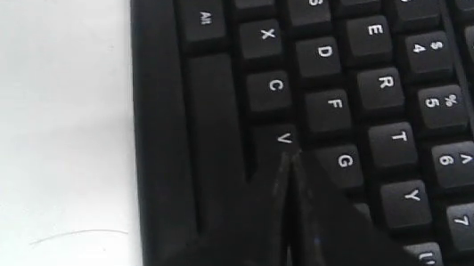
Question: Is the keyboard at (345, 25) less than 4.3 centimetres from where the fingers end?
Answer: no

